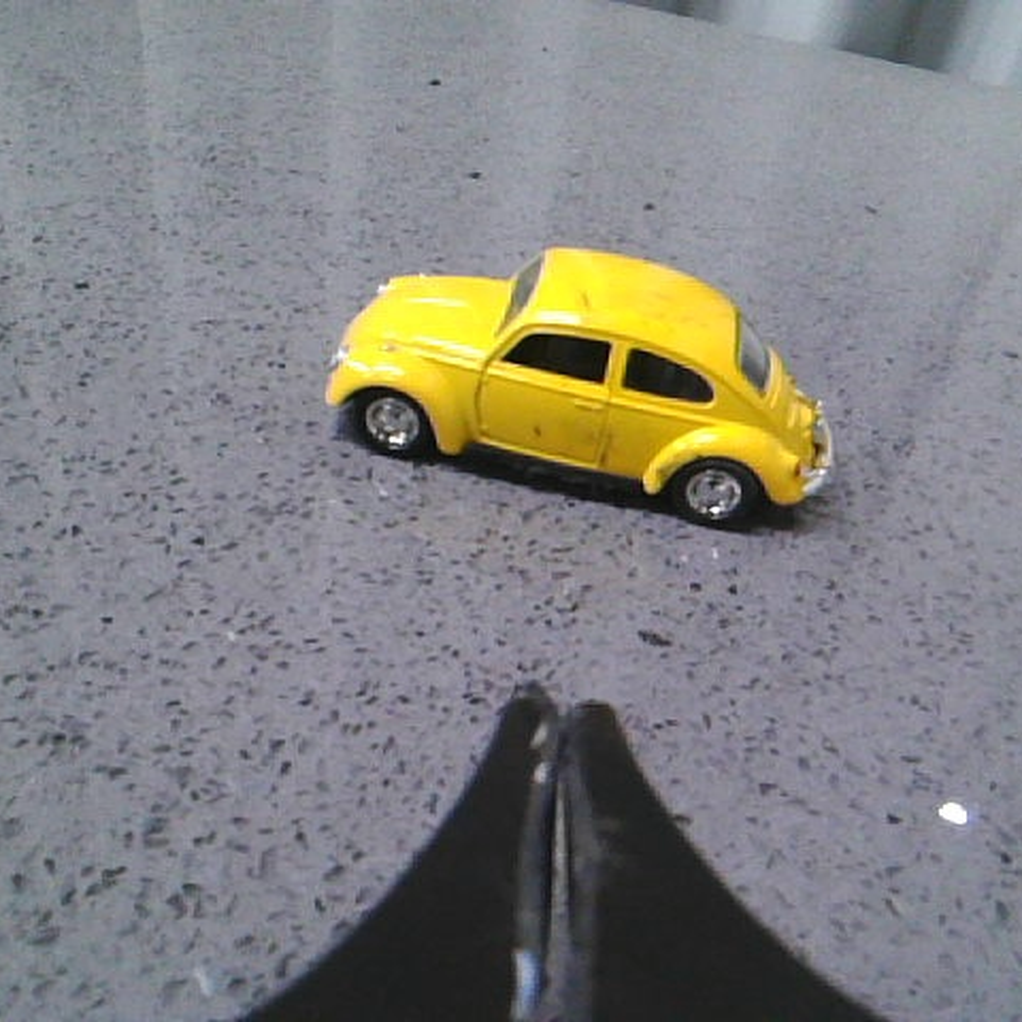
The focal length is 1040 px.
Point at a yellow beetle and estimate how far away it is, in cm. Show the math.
Pixel: (607, 363)
Edges: (354, 321), (826, 425)
Span in pixels = √((826 - 354)² + (425 - 321)²) = 483 px
Physical span ≈ 10.3 cm
Distance from the camera = focal length × physical span / span in pixels = 1040 × 10.3 / 483 = 22.2 cm
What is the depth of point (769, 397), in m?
0.210
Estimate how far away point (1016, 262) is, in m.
0.368
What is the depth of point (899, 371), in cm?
29.0
